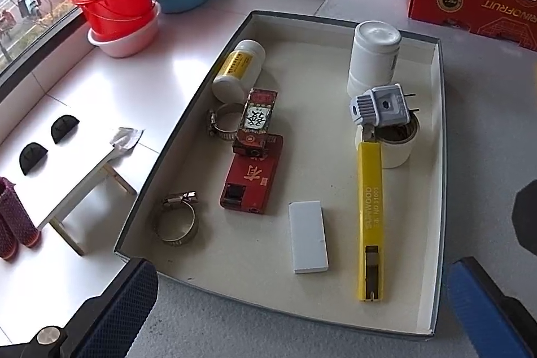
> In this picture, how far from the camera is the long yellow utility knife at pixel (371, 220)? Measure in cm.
Its depth is about 22.6 centimeters.
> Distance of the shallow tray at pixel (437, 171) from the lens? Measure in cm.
Its depth is about 25.5 centimeters.
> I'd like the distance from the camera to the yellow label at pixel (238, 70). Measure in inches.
Looks like 11.5 inches.
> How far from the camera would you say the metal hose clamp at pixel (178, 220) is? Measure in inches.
Its depth is about 9.7 inches.
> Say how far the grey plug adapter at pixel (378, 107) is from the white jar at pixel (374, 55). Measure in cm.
Around 4.7 centimeters.
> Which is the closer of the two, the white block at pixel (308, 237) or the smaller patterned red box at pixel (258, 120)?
The white block is the nearer one.
